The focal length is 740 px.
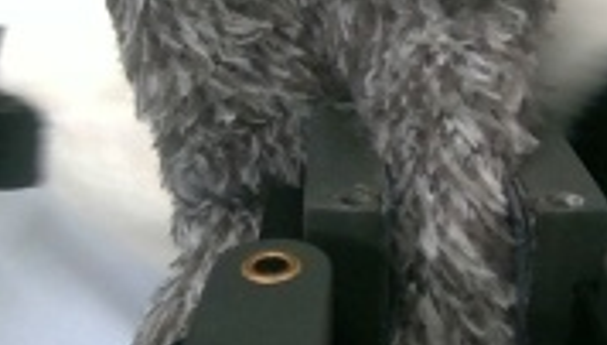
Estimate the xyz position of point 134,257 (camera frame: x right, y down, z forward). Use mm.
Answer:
(-61, 31, 281)

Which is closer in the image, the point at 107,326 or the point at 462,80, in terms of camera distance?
the point at 462,80

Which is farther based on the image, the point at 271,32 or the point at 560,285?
the point at 271,32

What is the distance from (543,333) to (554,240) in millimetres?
10

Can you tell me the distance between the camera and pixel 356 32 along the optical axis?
9.0 centimetres

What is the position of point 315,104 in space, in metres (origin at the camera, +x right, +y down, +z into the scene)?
(0.002, -0.009, 0.097)

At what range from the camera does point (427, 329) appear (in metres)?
0.08

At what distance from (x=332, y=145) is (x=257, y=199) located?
0.02m

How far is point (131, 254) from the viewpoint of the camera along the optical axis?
0.28m

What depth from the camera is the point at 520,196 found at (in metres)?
0.08

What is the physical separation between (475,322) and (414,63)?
1.15 inches

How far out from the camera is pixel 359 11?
0.09m

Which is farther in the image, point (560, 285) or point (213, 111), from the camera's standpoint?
point (213, 111)

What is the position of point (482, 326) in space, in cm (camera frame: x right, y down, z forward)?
(1.9, 1.6, 7.8)

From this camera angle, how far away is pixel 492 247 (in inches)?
3.09

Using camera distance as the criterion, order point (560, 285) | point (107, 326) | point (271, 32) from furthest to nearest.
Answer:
point (107, 326) > point (271, 32) > point (560, 285)

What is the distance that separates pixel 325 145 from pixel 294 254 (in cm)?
1.9

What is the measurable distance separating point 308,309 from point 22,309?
0.25 m

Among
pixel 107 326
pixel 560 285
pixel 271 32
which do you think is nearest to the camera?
pixel 560 285

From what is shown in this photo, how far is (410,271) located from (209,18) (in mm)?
41

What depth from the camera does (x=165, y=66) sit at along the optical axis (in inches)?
3.84

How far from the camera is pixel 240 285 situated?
70 mm

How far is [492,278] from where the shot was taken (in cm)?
7.8
